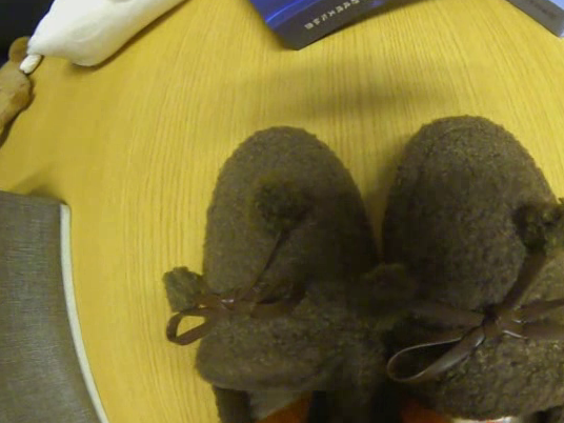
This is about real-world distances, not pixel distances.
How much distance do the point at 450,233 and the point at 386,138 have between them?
0.335 feet

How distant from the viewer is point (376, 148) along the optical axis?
0.652 feet

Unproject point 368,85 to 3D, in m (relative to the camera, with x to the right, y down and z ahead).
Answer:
(0.052, -0.097, 0.210)

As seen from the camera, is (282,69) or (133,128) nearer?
(282,69)

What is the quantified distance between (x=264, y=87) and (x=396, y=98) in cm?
9.5

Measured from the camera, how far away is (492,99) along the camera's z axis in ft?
0.585

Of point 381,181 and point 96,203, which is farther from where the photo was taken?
point 96,203

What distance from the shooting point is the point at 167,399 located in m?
0.214

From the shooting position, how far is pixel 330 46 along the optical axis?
9.02 inches

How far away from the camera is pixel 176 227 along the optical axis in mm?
239

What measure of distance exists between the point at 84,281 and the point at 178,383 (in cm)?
13.4

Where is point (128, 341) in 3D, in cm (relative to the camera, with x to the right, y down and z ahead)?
(-12.7, 10.8, 23.6)

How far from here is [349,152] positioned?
0.670 feet

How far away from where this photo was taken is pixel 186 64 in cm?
28.1

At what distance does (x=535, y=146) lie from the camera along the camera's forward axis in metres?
0.162

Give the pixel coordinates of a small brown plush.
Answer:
(4, 95)

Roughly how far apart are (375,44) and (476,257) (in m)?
0.193

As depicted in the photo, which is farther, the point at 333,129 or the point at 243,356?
the point at 333,129
